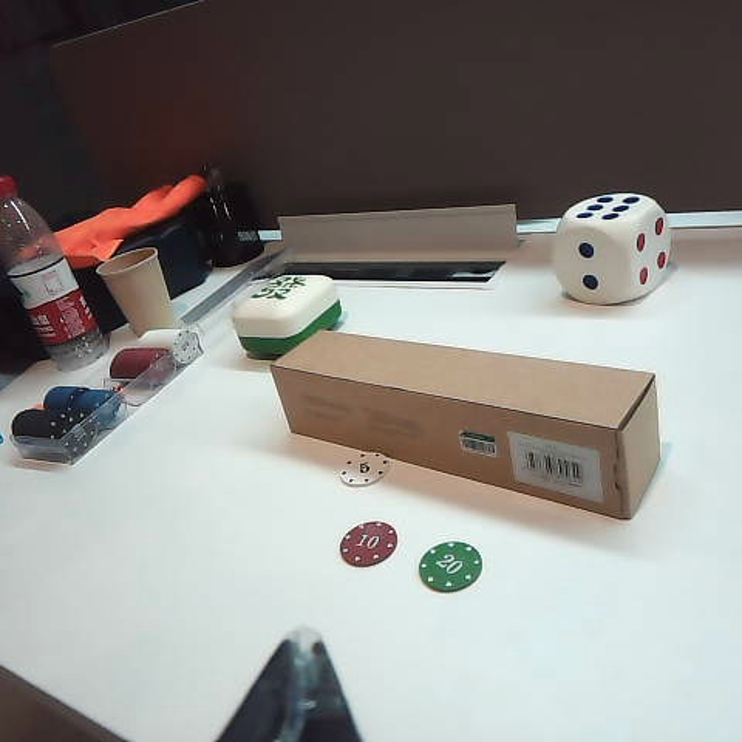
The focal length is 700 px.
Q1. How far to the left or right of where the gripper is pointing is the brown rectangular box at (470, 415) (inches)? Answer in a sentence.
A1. Centering the tool tip on the brown rectangular box at (470, 415) calls for a sideways translation of 2.8 in right.

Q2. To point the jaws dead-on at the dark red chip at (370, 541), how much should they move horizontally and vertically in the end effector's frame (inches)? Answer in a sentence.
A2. The sideways and vertical offset from the gripper's axis to the dark red chip at (370, 541) is 0.2 in right and 10.1 in down.

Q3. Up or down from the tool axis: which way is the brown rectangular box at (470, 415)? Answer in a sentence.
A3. To aim directly at the brown rectangular box at (470, 415), the end effector must shift, in its own frame, down.

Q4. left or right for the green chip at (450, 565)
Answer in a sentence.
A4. To center on the green chip at (450, 565), the arm must translate right.

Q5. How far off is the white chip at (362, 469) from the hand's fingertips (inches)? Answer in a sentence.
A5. The distance separating the white chip at (362, 469) from the fingertips is 17.3 in.

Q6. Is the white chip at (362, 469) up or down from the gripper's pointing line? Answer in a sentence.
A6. For pointing at the white chip at (362, 469), the required vertical shift in the gripper's frame is down.

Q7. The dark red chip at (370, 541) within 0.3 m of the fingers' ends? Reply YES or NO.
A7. NO

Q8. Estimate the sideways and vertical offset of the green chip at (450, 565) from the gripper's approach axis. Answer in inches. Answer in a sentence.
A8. The in-plane displacement from the gripper axis to the green chip at (450, 565) amounts to 2.1 in right and 9.6 in down.

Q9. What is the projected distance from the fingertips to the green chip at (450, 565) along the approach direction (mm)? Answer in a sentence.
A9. Only counting the approach direction, the green chip at (450, 565) is forward of the fingertip plane by 241 mm.

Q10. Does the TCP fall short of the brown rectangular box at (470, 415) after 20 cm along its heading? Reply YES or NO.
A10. YES

